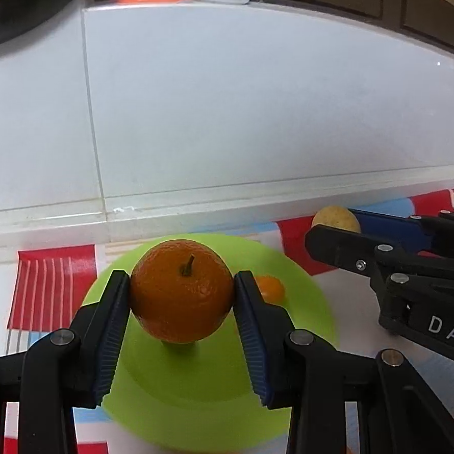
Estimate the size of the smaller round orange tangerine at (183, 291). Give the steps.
Real size ≈ 3.7 cm
Opposite edges: (130, 291), (233, 291)
Apparent size = 233 − 130 = 103 px
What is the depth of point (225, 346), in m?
0.242
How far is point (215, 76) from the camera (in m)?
0.266
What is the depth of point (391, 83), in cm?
29.8
